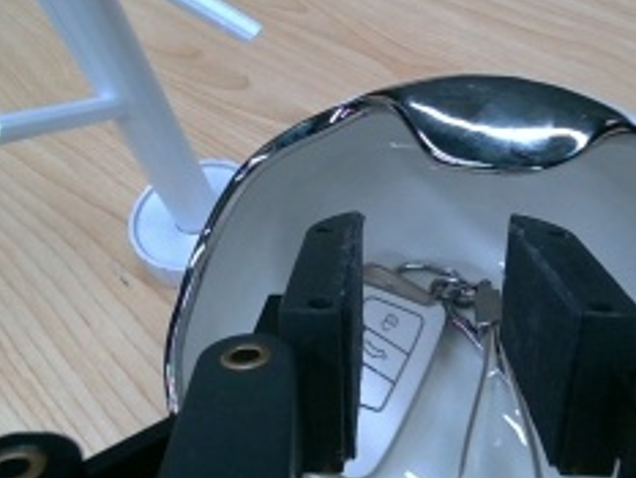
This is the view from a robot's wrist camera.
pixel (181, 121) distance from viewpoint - 31.2 centimeters
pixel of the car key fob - (394, 342)
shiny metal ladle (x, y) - No shiny metal ladle in this image
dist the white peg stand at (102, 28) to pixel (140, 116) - 3.2 centimeters
